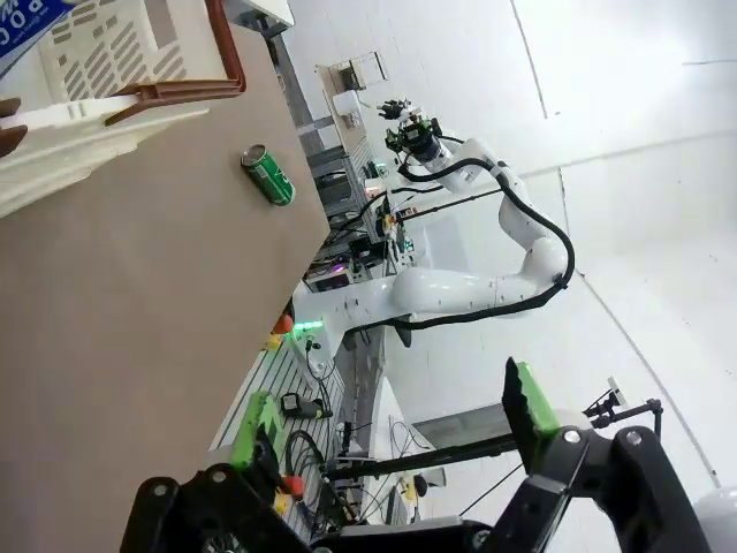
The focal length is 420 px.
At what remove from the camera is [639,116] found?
3.642m

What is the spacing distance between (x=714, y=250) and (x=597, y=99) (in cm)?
216.7

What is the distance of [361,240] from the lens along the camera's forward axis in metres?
2.797

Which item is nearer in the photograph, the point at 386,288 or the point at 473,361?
the point at 386,288

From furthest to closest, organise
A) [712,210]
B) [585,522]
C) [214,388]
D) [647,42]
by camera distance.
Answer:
[712,210] → [647,42] → [585,522] → [214,388]

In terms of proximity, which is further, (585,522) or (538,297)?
(585,522)

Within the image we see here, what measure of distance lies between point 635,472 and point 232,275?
59.6 cm

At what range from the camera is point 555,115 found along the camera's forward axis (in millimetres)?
3882

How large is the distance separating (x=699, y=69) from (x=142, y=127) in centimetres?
535.7

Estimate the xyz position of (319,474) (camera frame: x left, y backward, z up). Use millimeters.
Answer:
(127, -986, -488)

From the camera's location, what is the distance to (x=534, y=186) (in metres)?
4.281

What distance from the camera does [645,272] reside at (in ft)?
12.514

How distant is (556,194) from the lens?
13.999ft

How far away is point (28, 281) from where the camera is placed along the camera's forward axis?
264 mm

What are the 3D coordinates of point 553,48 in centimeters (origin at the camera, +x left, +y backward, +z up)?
(-190.3, -354.8, 241.8)

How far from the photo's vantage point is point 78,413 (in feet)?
0.943

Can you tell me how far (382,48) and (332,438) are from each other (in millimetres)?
3966

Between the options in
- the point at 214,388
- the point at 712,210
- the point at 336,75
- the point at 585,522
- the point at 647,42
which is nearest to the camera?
the point at 214,388

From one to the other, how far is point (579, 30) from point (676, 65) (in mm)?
1227

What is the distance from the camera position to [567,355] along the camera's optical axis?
338.8cm

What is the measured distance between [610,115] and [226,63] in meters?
4.687

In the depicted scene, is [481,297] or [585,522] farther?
[585,522]

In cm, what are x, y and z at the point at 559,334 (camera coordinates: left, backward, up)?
(-180.4, -367.2, -49.1)
